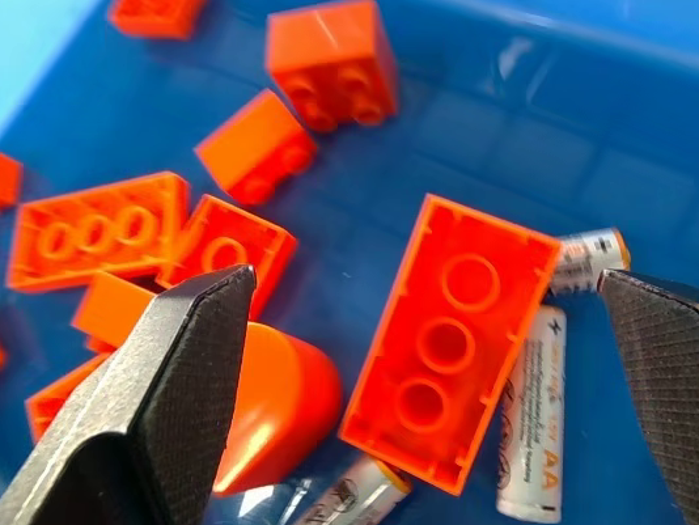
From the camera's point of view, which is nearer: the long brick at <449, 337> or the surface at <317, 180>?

Between the long brick at <449, 337> and the surface at <317, 180>, the one closer to the camera is the long brick at <449, 337>.

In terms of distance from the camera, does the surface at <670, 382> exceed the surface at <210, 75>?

no

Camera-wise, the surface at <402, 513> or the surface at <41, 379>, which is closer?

The nearer to the camera, of the surface at <402, 513> and the surface at <41, 379>, is the surface at <402, 513>.

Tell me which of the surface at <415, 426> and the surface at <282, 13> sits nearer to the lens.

Between the surface at <415, 426> and the surface at <282, 13>, the one that comes first in depth is the surface at <415, 426>.

